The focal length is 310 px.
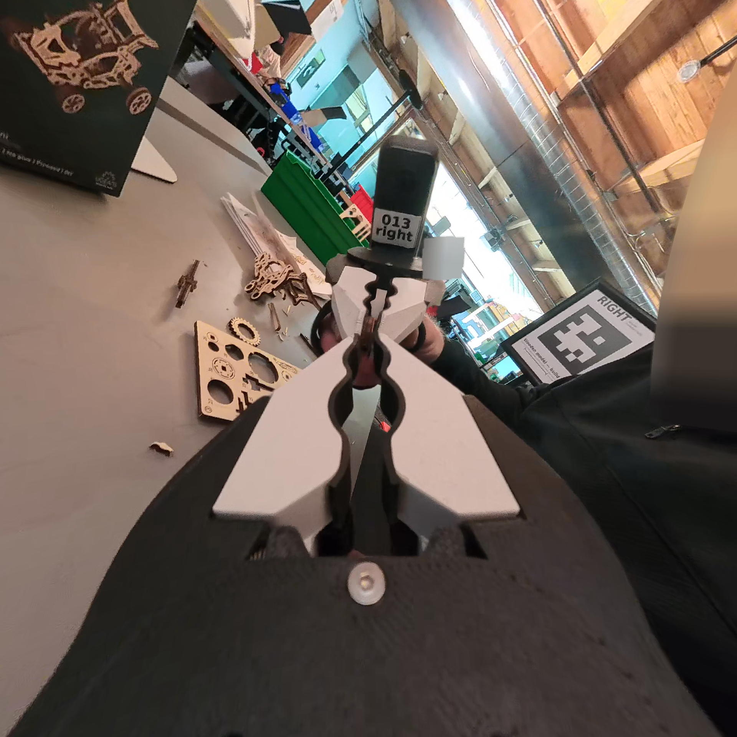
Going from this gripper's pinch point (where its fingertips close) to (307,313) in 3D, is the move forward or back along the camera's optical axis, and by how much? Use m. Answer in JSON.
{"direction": "forward", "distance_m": 0.323}

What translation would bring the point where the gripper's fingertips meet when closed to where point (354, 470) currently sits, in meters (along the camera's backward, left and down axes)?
(-0.168, 0.014, 0.121)

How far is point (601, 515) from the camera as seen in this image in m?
0.22

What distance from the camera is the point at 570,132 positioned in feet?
11.81

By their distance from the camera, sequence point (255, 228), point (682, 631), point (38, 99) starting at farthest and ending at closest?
point (255, 228) > point (38, 99) > point (682, 631)

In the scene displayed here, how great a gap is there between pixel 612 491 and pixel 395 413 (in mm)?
229

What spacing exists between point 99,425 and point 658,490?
0.34 meters

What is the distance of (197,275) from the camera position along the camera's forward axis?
0.30 m

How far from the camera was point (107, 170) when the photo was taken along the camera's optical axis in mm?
244

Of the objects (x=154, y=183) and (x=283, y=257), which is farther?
(x=283, y=257)

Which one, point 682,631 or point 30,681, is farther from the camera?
point 682,631

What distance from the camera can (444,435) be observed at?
0.08 metres

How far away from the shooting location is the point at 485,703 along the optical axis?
0.04 metres

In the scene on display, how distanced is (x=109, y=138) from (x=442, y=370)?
346mm

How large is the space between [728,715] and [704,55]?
13.668 feet

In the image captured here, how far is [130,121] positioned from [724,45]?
3772mm

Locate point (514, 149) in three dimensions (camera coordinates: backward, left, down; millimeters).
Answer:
(-3842, -1815, -2721)

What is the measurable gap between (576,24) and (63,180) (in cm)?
492.2

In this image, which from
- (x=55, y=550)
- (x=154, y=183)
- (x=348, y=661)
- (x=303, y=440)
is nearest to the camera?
(x=348, y=661)

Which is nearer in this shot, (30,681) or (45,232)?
(30,681)

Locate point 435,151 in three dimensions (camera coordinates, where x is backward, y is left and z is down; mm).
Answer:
(-219, -47, -154)

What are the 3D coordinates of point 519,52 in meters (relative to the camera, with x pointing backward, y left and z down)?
(-3.184, -1.559, -3.255)

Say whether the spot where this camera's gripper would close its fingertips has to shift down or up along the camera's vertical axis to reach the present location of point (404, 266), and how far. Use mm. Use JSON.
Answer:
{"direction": "up", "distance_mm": 64}

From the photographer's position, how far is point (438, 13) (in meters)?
3.55

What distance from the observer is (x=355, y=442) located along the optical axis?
1.180 ft

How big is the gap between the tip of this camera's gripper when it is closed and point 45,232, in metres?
0.22

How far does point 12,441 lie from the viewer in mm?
128
